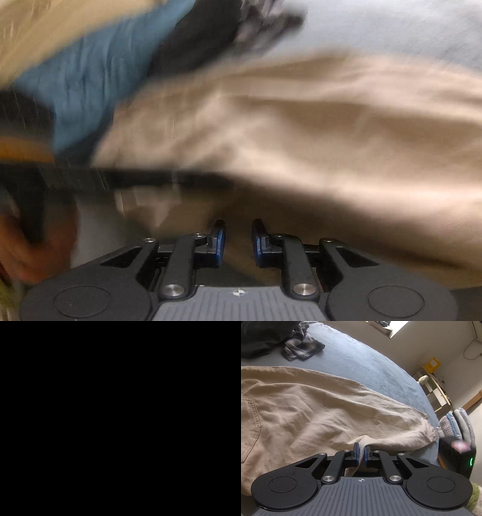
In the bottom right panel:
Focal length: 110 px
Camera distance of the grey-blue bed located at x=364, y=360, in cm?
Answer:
about 46.7 centimeters
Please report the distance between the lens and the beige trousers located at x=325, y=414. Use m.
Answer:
about 0.195 meters
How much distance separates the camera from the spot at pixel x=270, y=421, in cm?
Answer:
about 12.6 centimeters
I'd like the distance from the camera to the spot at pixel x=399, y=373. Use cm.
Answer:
about 72.4 centimeters
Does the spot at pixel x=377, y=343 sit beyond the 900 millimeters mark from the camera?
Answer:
yes
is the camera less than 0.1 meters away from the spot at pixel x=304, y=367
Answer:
no
